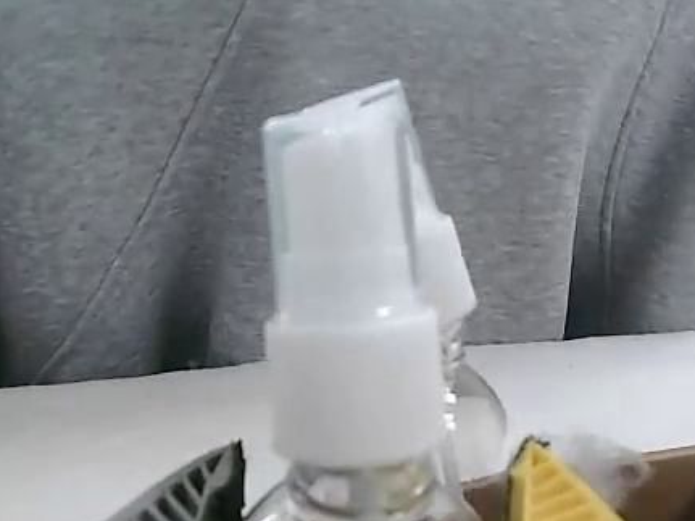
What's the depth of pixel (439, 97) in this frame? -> ~329 millimeters.
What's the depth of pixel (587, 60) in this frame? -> ~345 millimeters.
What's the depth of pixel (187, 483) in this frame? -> ~105 millimeters.
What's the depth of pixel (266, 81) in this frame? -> ~315 millimeters.
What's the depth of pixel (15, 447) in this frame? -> ~284 millimeters.
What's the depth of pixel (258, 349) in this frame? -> ~353 millimeters.
